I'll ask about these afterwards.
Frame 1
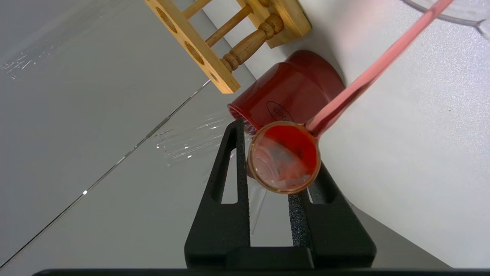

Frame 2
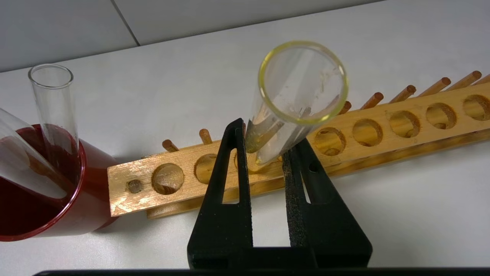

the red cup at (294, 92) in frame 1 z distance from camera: 21 centimeters
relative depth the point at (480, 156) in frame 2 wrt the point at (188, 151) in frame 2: 9 centimeters
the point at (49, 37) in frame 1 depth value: 33 centimeters
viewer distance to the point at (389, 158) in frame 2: 25 centimeters
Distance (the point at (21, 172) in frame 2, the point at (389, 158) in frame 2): 29 centimeters
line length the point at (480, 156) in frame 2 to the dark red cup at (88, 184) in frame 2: 38 centimeters
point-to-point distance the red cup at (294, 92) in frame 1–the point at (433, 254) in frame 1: 36 centimeters
